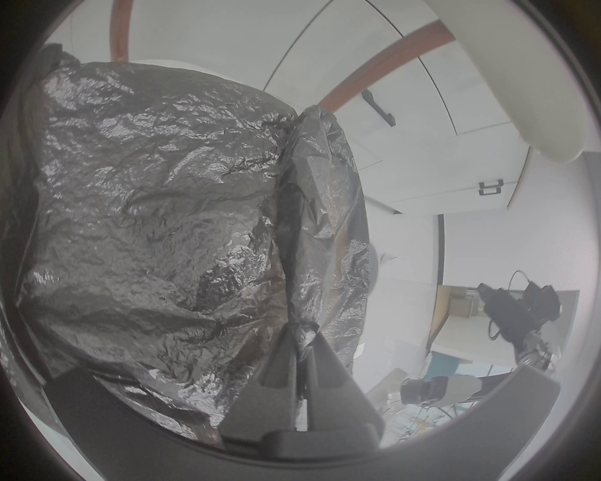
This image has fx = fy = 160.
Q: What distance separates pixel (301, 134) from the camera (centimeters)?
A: 10.5 centimeters
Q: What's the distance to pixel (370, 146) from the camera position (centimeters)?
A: 36.0 centimeters
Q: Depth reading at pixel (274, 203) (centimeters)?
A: 11.2 centimeters
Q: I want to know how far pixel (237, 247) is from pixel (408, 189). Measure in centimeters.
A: 73.1 centimeters
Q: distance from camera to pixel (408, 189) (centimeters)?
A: 58.5 centimeters
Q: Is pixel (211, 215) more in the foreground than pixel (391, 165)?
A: Yes
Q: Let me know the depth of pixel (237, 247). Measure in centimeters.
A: 9.6 centimeters
